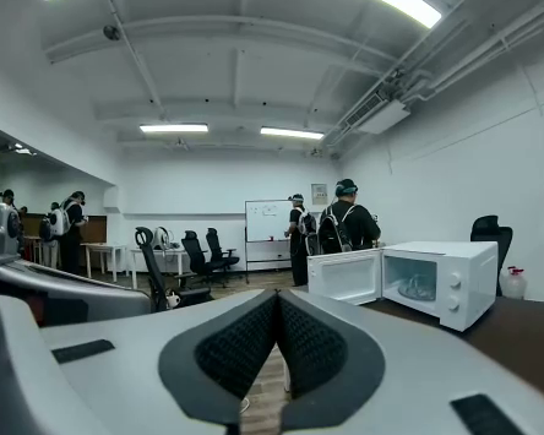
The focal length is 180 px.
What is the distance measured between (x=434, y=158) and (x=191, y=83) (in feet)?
13.316

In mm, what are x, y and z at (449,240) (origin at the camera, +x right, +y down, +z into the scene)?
(2547, 388, 2052)

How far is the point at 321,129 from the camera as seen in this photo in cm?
371.9

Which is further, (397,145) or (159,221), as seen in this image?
(159,221)

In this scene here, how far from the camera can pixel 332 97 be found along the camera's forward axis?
2.943 m

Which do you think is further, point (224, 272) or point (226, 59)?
point (224, 272)

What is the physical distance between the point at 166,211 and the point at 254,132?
2.727 meters

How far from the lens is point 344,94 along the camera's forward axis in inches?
111.69

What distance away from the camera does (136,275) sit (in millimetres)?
3785

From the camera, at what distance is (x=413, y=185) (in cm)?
265.2

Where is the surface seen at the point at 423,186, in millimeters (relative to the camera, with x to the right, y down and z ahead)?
(2450, -461, 2459)

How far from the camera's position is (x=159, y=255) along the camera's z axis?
3.780 metres

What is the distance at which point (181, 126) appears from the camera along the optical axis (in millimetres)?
2707

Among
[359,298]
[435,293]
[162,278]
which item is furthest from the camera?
[162,278]

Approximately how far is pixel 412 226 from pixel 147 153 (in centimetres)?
581.9

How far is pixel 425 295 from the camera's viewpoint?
0.592 m

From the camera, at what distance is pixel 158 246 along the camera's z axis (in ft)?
10.069

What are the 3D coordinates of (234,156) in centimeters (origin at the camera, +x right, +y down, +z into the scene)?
(-91.6, -147.6, 431.1)

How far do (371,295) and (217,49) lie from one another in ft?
10.200

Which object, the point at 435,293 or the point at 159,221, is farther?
the point at 159,221

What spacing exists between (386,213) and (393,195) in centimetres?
40.8

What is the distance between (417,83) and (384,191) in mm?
2094

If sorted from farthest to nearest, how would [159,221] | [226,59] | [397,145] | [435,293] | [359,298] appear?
[159,221] → [397,145] → [226,59] → [359,298] → [435,293]
